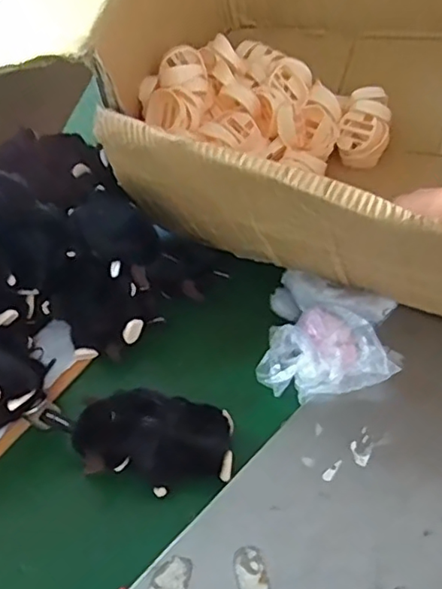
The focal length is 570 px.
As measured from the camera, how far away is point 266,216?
1.767 ft

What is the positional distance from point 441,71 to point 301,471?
58.9cm

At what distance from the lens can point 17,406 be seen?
492mm

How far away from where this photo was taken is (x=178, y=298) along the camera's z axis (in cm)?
64.0

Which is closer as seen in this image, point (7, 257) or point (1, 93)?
point (7, 257)

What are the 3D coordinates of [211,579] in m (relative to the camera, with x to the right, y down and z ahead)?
(-0.007, 0.207, 0.402)

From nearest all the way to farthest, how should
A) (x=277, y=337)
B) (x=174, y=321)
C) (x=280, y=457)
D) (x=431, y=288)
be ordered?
1. (x=280, y=457)
2. (x=431, y=288)
3. (x=277, y=337)
4. (x=174, y=321)

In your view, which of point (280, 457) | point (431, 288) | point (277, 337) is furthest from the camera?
point (277, 337)

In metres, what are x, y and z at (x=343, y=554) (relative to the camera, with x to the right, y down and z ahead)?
(0.093, 0.197, 0.414)

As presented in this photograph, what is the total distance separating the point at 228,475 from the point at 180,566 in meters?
0.089

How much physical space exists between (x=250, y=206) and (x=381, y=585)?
0.337 m

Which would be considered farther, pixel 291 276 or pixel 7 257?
pixel 291 276

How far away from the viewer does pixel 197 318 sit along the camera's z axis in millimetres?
645

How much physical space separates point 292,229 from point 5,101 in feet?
1.606

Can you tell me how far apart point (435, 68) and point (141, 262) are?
1.632 feet

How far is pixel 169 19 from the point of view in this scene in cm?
74.7

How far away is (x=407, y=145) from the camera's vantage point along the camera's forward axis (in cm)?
80.4

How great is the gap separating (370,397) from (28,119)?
0.612m

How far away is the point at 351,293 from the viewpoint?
23.82 inches

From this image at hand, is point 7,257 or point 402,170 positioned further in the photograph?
point 402,170

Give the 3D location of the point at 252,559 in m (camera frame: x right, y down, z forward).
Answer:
(0.023, 0.197, 0.412)

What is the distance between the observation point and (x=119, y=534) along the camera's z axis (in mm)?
464

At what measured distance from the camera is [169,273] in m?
0.631
